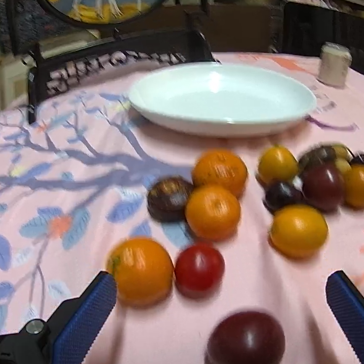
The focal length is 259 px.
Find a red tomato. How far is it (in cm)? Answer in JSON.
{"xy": [199, 269], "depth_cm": 14.3}
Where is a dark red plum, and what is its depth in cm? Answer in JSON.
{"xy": [246, 344], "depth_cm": 9.9}
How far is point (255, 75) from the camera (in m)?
0.411
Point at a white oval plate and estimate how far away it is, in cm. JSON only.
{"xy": [222, 103], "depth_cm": 35.7}
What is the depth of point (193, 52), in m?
0.503
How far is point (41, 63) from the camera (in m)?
0.343
